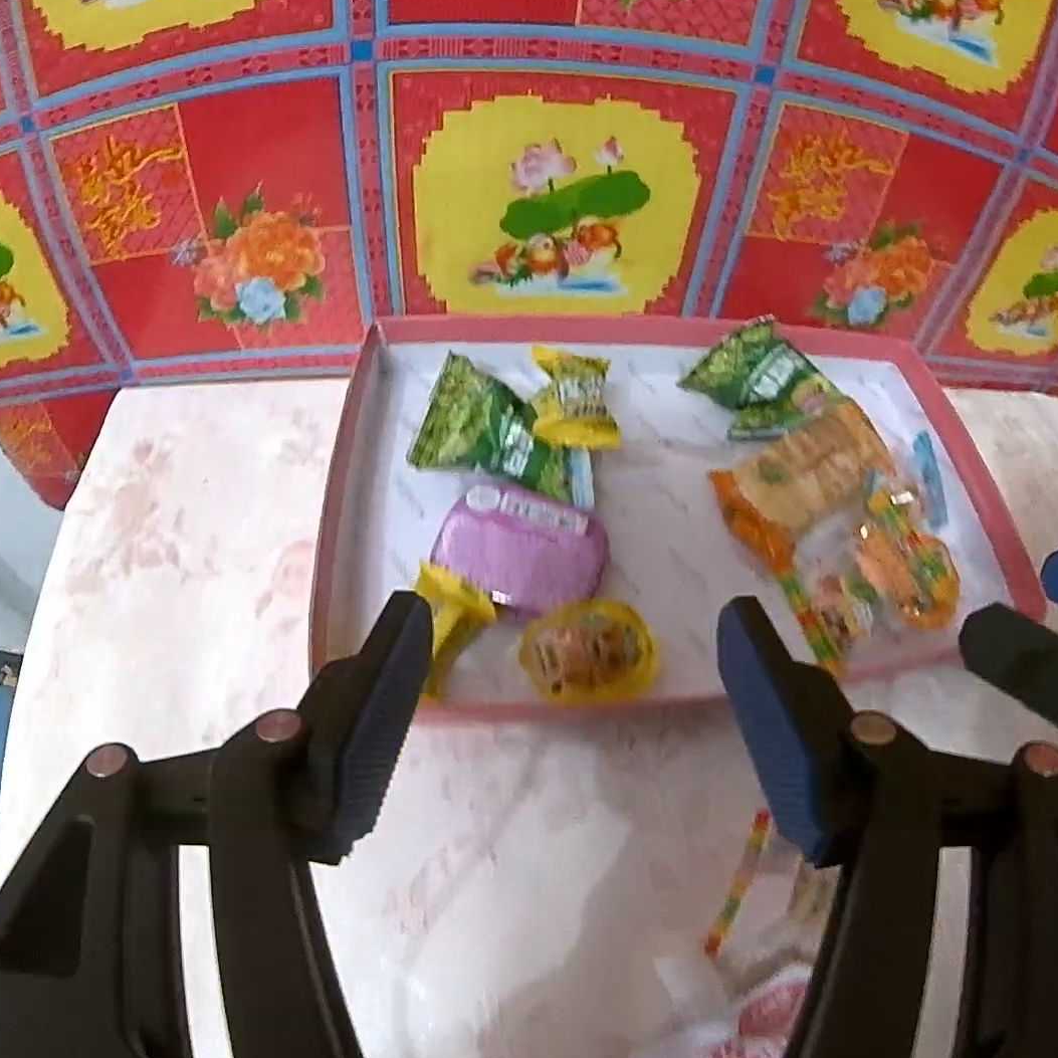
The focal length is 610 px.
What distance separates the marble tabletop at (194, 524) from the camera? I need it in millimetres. 220 millimetres
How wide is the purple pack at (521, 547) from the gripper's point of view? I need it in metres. 0.060 metres
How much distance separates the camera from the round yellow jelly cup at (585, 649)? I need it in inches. 7.4 inches
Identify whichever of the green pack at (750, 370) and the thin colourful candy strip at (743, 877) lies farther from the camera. The green pack
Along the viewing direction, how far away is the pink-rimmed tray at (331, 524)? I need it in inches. 7.9 inches
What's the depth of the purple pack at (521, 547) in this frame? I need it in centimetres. 21.2 centimetres
